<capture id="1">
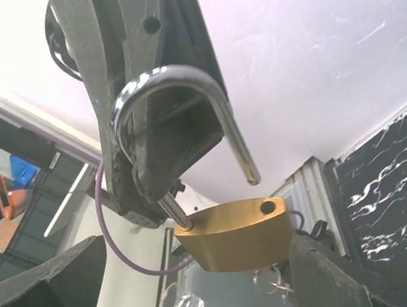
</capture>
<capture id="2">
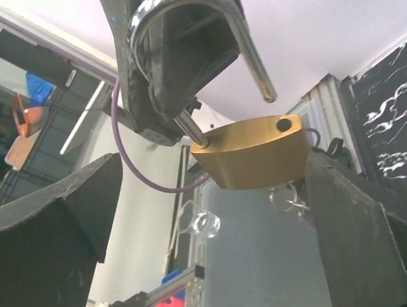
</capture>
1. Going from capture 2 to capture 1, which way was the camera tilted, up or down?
up
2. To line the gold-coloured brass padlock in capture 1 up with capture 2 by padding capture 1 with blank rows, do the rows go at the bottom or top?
bottom
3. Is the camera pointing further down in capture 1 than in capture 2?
no
